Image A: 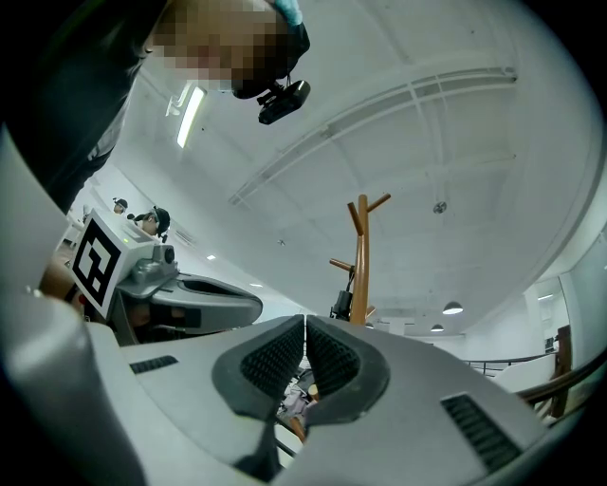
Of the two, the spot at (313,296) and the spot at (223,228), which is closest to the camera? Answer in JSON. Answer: {"result": "spot at (223,228)"}
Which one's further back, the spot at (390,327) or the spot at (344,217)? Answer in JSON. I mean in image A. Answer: {"result": "spot at (390,327)"}
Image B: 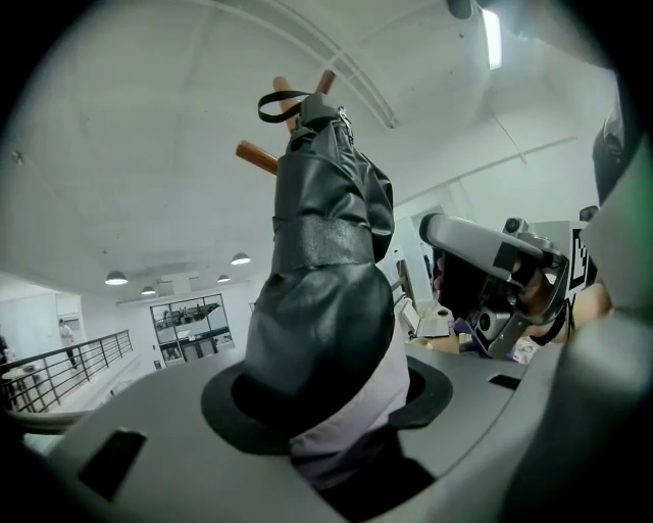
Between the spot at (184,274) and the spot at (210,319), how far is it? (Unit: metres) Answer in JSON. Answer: {"result_m": 2.02}
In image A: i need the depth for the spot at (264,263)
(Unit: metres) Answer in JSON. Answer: {"result_m": 4.48}
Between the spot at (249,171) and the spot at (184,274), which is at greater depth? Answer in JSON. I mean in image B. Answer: {"result": "spot at (184,274)"}
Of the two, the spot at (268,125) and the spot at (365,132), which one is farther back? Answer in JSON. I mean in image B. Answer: {"result": "spot at (365,132)"}
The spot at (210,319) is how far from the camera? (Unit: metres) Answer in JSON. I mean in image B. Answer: {"result_m": 5.05}
